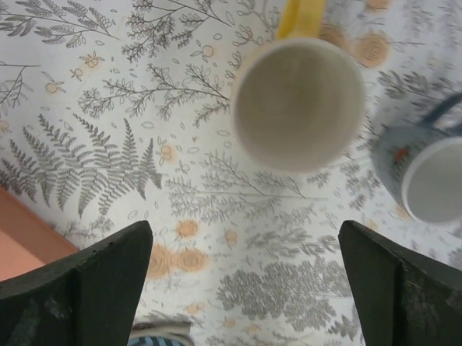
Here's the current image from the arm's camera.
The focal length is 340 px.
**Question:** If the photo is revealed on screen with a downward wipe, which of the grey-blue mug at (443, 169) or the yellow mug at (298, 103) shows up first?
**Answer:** The yellow mug

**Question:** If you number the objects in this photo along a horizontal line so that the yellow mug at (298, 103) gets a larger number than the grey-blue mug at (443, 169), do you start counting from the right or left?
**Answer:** Right

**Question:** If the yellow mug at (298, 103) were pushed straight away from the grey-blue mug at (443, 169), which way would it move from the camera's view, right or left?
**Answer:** Left

